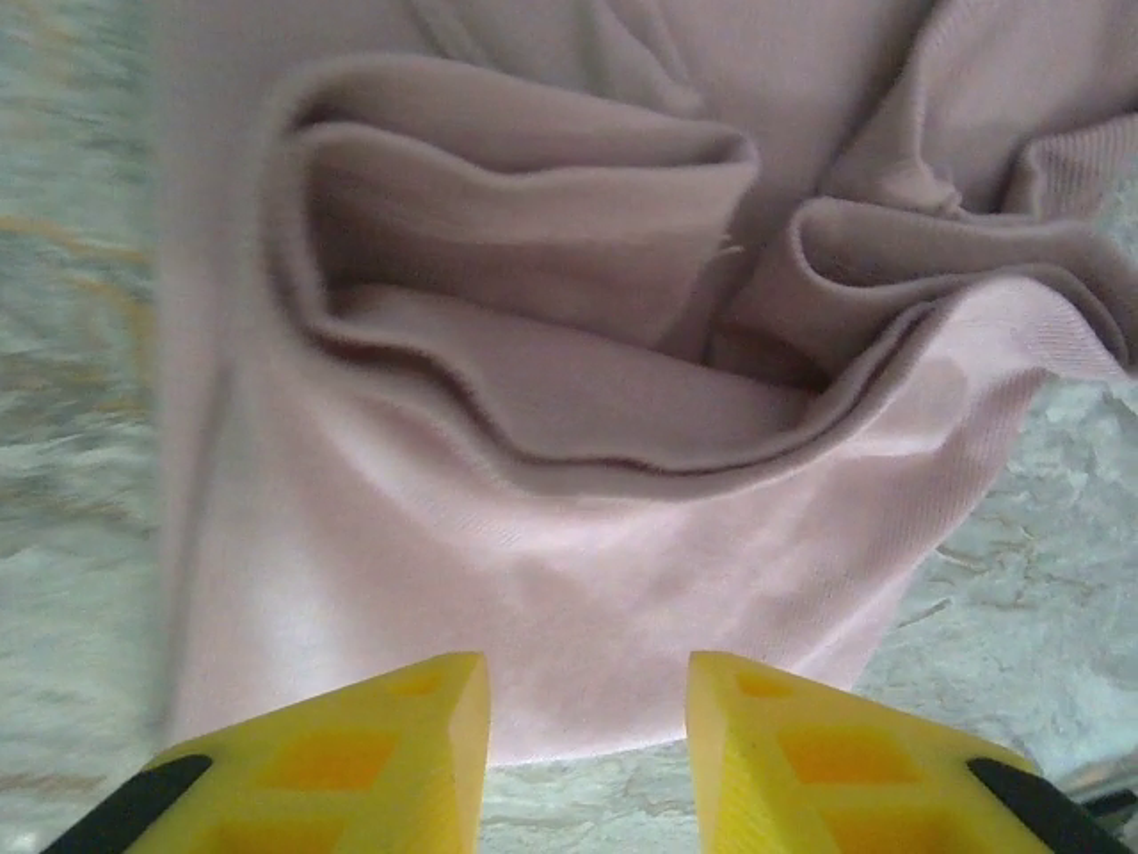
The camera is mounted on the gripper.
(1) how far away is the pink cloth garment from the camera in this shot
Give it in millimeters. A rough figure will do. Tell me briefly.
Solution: Roughly 130 mm from the viewpoint.
